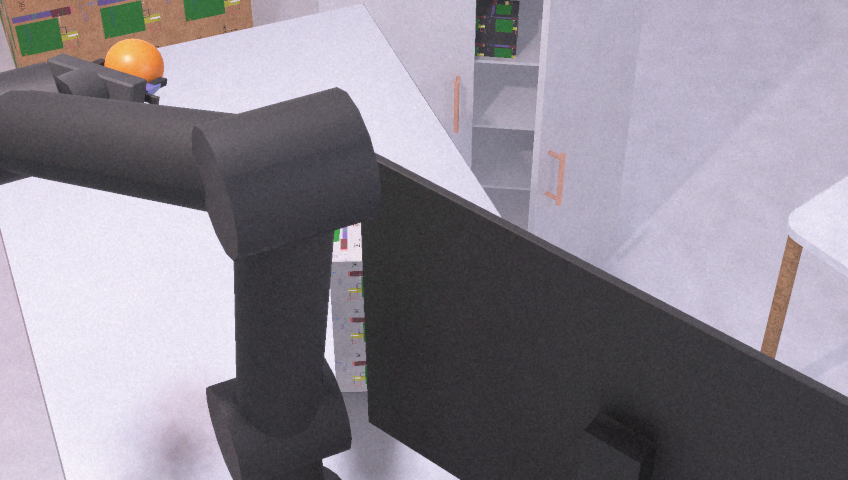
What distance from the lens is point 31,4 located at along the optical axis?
3.021 meters

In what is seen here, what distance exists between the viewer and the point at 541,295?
3.763 feet

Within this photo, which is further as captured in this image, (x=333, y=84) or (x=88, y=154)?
(x=333, y=84)

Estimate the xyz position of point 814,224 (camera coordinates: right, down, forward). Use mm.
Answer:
(644, -26, 2351)

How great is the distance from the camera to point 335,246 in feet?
4.733

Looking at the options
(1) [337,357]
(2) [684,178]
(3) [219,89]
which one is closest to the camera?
(1) [337,357]

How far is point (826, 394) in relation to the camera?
1003 mm

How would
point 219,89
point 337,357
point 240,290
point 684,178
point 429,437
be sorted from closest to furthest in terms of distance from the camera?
point 240,290, point 429,437, point 337,357, point 219,89, point 684,178

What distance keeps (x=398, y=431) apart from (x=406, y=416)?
0.032 m

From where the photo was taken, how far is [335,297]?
146.2cm

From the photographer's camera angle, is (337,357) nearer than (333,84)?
Yes

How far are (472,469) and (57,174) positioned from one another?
0.479 m

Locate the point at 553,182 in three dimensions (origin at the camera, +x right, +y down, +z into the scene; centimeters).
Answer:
(23.6, -10.5, 259.4)

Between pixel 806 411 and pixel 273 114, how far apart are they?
43.5cm

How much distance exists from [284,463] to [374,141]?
0.690m

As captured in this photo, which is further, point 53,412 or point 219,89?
point 219,89

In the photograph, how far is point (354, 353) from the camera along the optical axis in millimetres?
1520

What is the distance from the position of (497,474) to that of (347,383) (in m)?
0.271

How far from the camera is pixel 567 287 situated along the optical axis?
1.120m

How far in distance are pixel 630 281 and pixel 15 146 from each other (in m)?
1.867

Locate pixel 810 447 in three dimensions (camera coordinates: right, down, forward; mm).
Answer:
(283, 152, 1043)

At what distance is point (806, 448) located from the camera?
3.431ft

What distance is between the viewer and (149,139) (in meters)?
1.068
